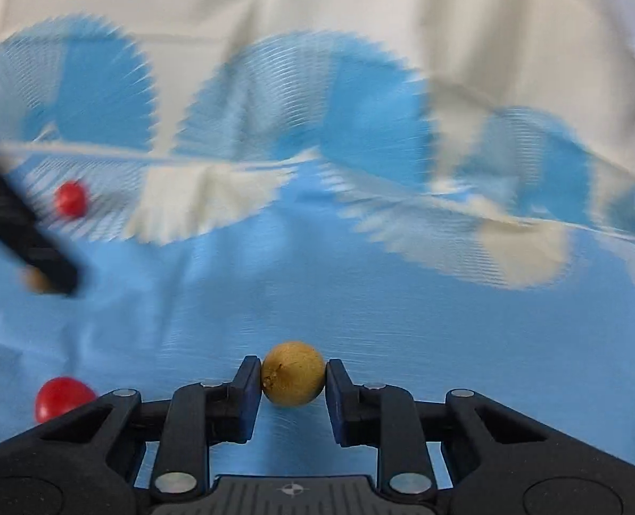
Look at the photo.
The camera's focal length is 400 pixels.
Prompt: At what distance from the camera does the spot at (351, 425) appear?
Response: Roughly 9.1 cm.

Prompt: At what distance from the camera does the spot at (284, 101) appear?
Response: Roughly 38.0 cm.

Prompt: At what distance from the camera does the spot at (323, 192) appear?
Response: Roughly 33.7 cm.

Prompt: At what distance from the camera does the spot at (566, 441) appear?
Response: Roughly 6.1 cm.

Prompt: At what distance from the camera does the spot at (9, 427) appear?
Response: Roughly 12.5 cm.

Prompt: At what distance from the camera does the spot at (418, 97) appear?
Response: Roughly 36.6 cm.

